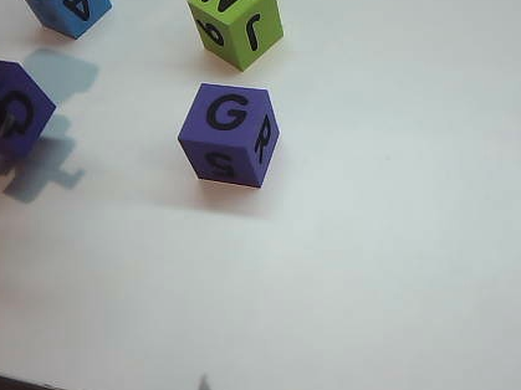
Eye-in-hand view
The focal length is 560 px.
(1) Ignore everything else; how wide is the purple block at column 229, row 134 in mm? Roughly is fine.
Solution: 72
(2) If I'm looking through this camera, how far away is the purple block at column 229, row 134 in mm? Roughly is fine.
Solution: 377
